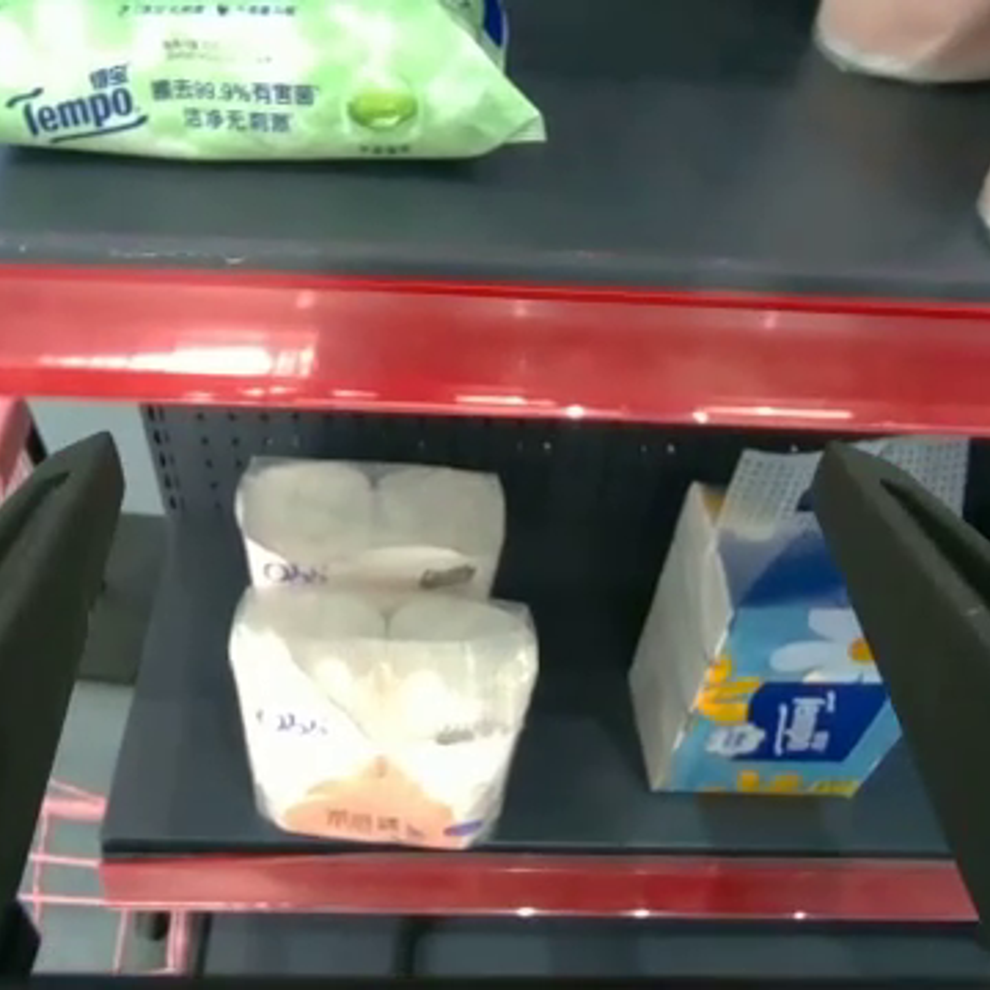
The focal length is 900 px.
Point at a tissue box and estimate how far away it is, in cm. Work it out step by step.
Pixel: (386, 677)
Edges: (244, 711), (521, 726)
Span in pixels = sqrt((521 - 244)^2 + (726 - 711)^2) = 277 px
True span ≈ 15.7 cm
Distance = focal length * true span / span in pixels = 900 * 15.7 / 277 = 51.0 cm
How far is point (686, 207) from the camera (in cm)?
29.9
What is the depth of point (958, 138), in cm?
34.5
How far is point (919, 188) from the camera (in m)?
0.32
